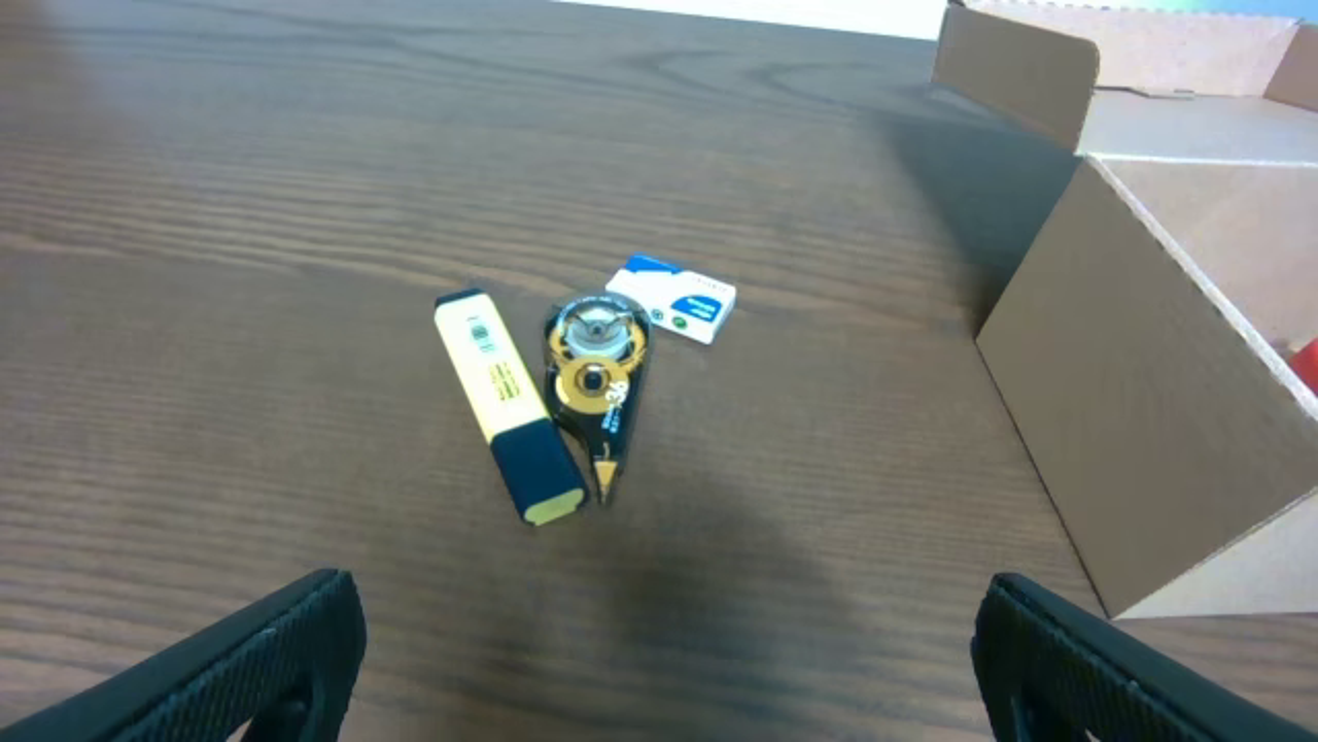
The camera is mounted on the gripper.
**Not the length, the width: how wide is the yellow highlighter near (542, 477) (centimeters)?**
2.4 cm

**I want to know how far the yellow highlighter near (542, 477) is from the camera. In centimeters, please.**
23.5 cm

